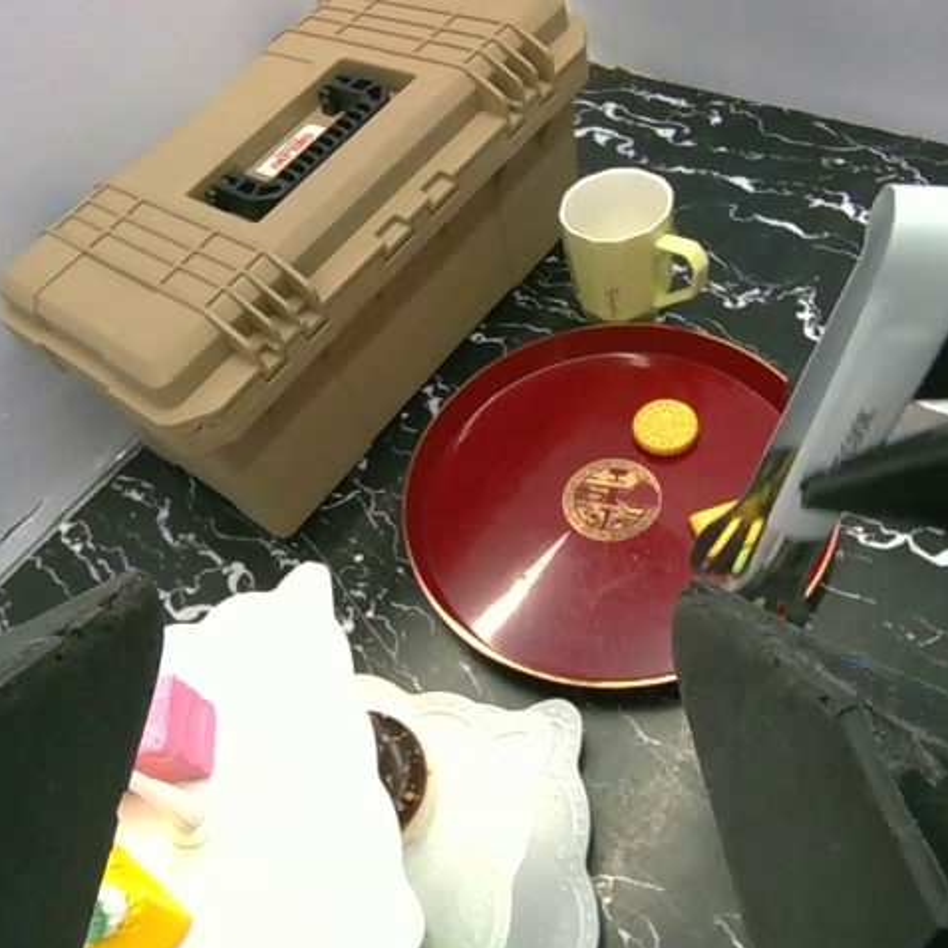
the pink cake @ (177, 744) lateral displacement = Left by 84 mm.
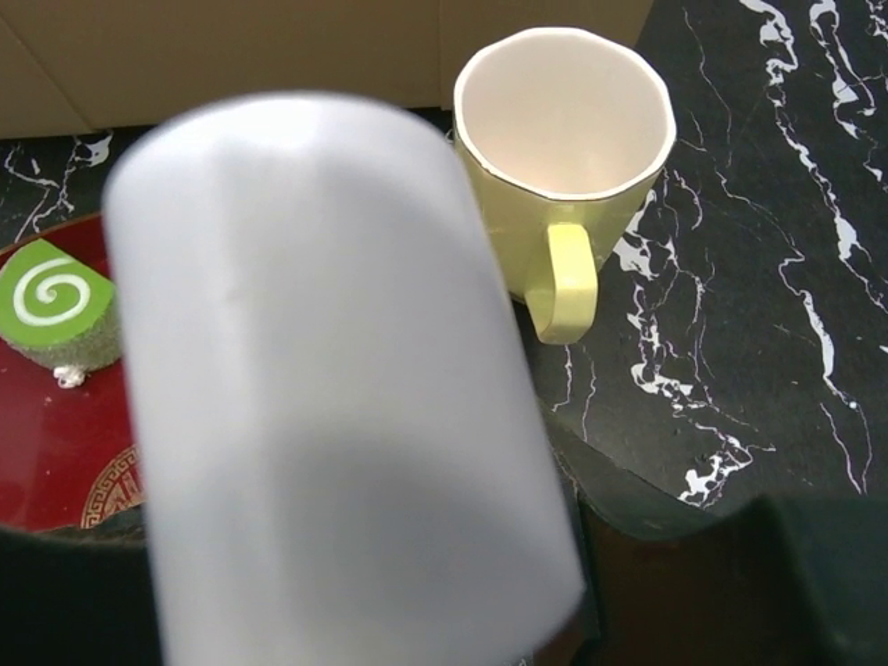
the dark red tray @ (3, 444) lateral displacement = Left by 205 mm.
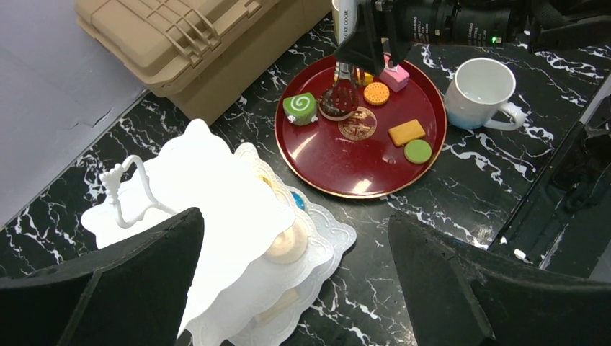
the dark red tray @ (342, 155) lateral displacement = Right by 79 mm.
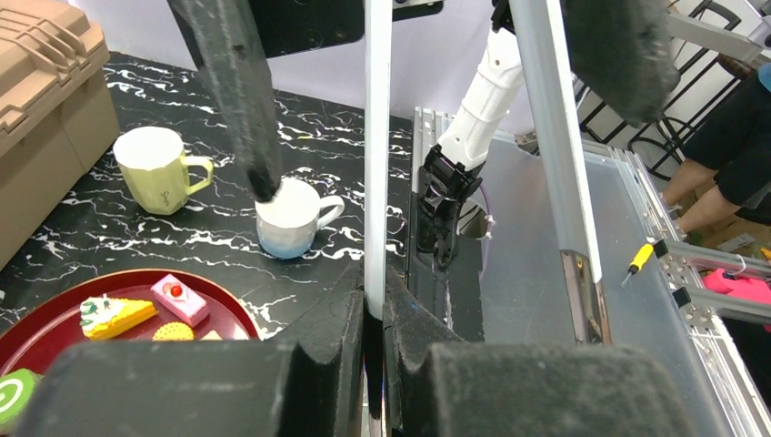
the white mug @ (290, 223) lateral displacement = Left by 114 mm.
